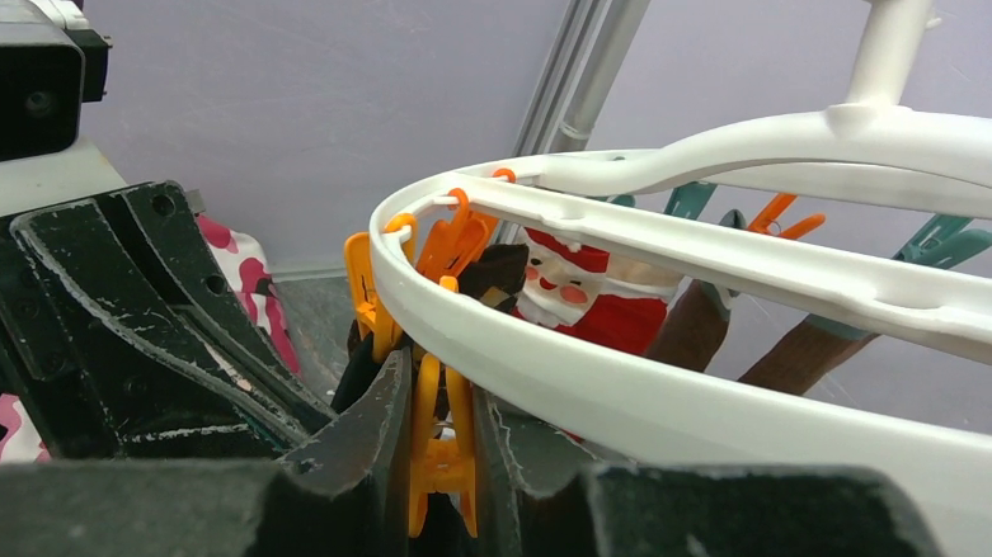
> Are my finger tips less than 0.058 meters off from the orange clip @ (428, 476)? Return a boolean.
true
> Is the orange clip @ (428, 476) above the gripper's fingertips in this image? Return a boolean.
false
